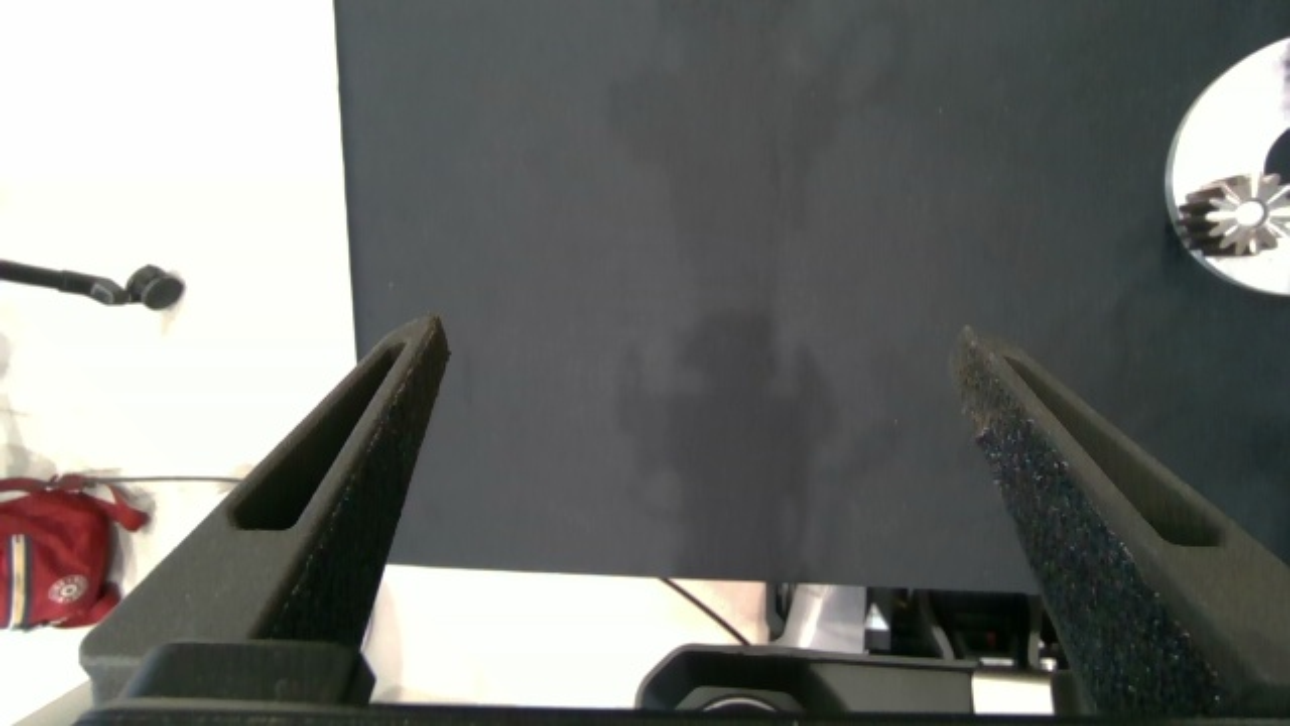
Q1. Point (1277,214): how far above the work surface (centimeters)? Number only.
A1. 4.8

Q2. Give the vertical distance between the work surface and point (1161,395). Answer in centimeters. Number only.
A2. 0.0

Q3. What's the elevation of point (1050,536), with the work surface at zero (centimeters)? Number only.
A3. 33.4

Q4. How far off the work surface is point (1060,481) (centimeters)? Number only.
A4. 33.7

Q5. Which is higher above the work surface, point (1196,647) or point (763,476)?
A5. point (1196,647)

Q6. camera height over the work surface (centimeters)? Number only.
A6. 43.3

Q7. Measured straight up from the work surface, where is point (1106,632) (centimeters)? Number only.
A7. 34.7

